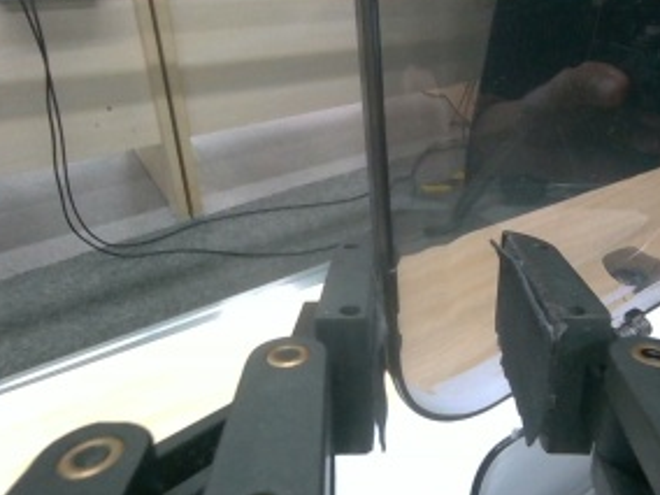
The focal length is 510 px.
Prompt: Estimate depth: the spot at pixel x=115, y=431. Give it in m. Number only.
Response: 0.064

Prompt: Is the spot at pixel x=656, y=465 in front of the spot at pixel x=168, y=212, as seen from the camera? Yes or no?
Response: yes

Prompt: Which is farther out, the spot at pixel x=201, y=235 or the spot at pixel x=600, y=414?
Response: spot at pixel x=201, y=235

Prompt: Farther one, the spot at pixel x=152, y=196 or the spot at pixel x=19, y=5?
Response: spot at pixel x=152, y=196

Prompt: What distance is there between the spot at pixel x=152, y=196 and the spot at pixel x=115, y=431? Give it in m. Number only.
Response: 1.545

